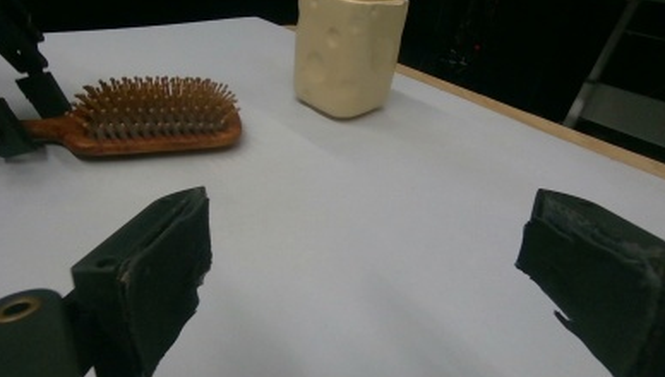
Input: Depth comparison between the spot at pixel (605, 134) and the spot at pixel (299, 319): which is farther?
Output: the spot at pixel (605, 134)
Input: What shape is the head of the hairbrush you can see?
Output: The brush head is a long rectangle with rounded corners.
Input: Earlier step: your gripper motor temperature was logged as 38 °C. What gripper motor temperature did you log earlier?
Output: The gripper motor temperature was logged as 38 °C.
Input: Depth of the spot at pixel (593, 245) from the viewer in centimetres?
Output: 7.3 cm
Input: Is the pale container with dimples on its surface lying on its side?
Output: No, the pale dimpled container is standing upright.
Input: Quick one: depth of the brush near (149, 120) in centimetres?
Output: 27.4 cm
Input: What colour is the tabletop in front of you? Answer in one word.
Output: White
